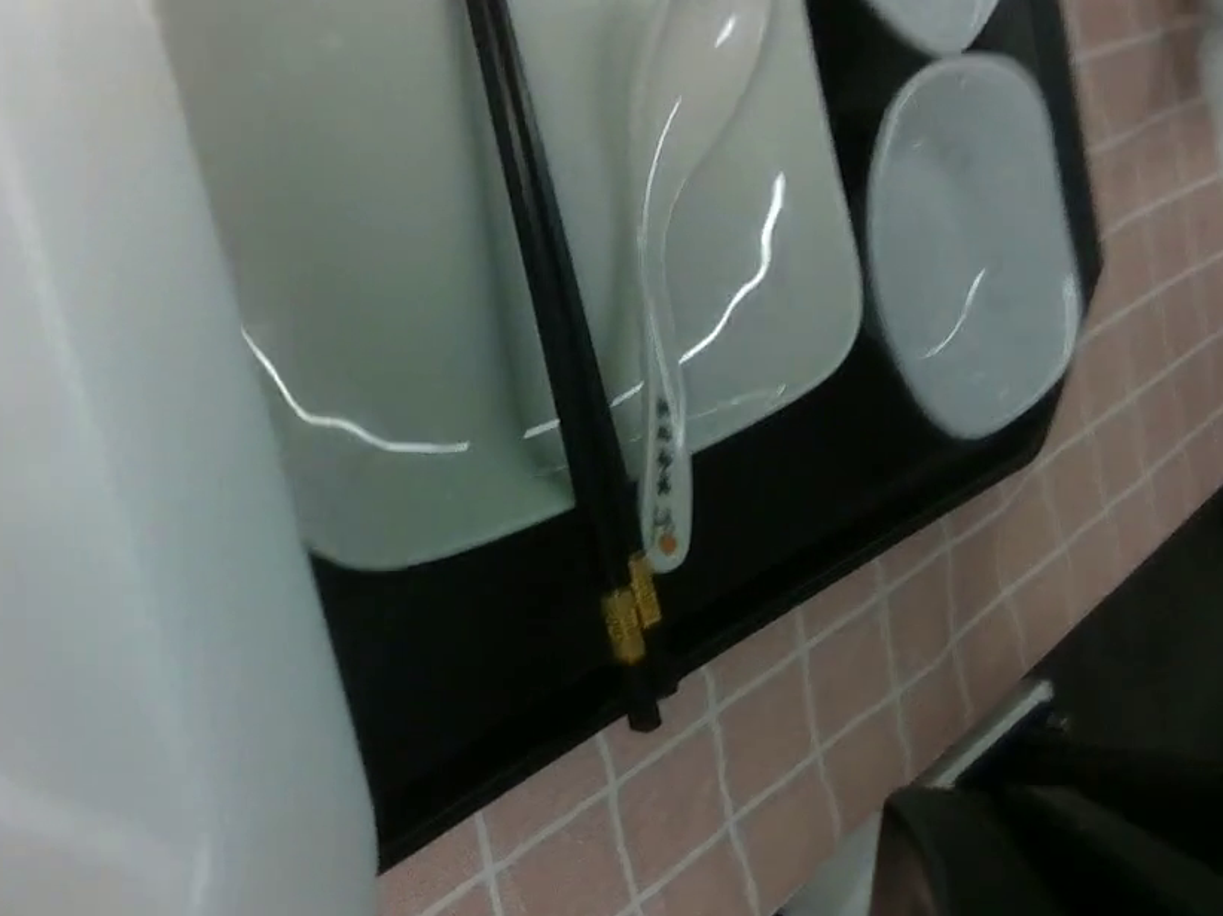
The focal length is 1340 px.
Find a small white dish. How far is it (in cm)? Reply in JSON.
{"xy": [972, 250], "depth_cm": 48.2}
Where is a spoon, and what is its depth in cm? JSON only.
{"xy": [694, 46], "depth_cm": 38.0}
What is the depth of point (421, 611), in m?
0.320
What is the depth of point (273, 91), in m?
0.288
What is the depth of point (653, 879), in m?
0.388
